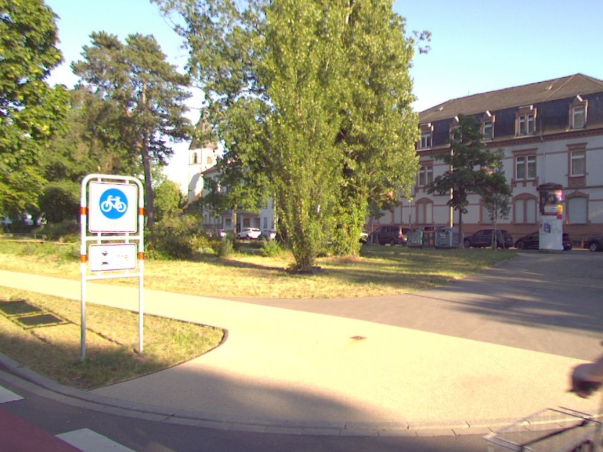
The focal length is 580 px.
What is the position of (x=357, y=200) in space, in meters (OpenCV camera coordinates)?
(2.16, -0.96, 21.91)

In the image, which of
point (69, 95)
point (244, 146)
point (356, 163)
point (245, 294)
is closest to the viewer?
point (245, 294)

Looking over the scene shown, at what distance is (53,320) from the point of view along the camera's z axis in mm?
9965

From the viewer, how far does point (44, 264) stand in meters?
23.1

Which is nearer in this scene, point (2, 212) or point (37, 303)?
point (37, 303)

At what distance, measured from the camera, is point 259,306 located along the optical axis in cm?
1056

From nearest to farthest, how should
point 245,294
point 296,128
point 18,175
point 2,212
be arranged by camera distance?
point 245,294
point 296,128
point 18,175
point 2,212

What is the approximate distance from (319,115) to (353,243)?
769 cm

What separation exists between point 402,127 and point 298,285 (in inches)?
441

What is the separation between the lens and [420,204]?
2317 inches

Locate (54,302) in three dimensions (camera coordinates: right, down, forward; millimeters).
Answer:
(-4876, 1485, 12048)

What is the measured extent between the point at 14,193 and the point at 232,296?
38801mm

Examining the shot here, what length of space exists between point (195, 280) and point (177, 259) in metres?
6.52

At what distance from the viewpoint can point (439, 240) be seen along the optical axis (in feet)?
133

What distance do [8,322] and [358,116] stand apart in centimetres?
1420

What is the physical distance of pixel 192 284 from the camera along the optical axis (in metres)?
14.5

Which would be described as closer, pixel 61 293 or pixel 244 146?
pixel 61 293

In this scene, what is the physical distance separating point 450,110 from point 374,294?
167 ft

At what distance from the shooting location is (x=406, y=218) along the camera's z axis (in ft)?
197

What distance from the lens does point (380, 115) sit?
2130 centimetres

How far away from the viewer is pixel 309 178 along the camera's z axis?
15895 mm

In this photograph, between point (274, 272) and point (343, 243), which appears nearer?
point (274, 272)

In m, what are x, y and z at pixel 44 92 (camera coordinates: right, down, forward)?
(-5.66, -2.89, 13.43)
